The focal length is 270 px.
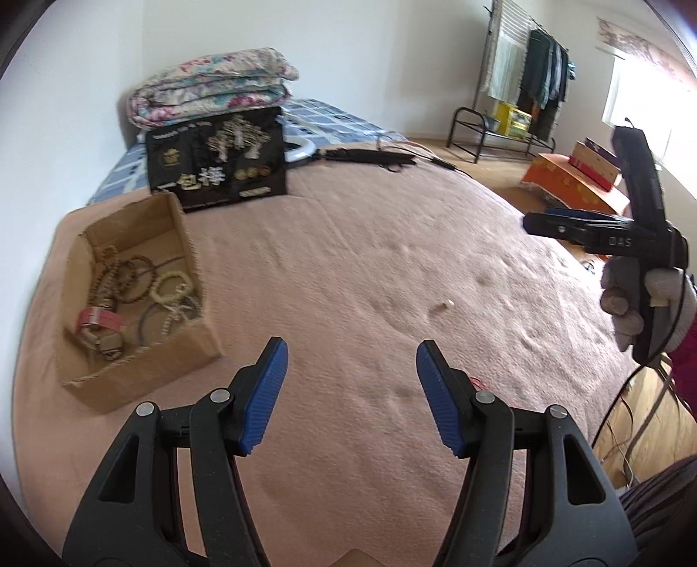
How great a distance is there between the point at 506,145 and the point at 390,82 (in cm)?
152.3

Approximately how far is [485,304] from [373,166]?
1.304 ft

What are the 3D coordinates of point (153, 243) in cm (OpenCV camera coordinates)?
(-28.3, -4.6, 31.3)

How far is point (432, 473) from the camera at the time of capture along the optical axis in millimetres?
162

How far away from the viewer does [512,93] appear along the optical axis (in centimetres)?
153.1

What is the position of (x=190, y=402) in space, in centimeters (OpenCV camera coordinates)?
(-13.6, 10.9, 18.2)

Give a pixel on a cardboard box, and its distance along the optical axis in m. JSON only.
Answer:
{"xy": [192, 349], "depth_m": 0.183}

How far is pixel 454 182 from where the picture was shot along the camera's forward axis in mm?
543

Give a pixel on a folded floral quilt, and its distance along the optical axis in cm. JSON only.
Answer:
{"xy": [214, 87], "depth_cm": 79.3}

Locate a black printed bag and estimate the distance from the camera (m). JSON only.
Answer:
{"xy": [218, 164], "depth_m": 0.362}

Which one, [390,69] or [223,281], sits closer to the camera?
[223,281]

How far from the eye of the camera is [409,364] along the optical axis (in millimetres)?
233

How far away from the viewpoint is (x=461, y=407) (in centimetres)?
7.0

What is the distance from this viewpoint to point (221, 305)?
25.9cm

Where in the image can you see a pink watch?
[98, 321]

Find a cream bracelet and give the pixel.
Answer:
(172, 286)

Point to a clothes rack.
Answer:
(529,74)

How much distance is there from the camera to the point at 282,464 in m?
0.162

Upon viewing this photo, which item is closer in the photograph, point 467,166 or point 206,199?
point 206,199

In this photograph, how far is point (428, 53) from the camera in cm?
145.4

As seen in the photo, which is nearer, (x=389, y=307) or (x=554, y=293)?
(x=389, y=307)

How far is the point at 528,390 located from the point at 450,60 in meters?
2.377

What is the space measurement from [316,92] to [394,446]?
1804mm
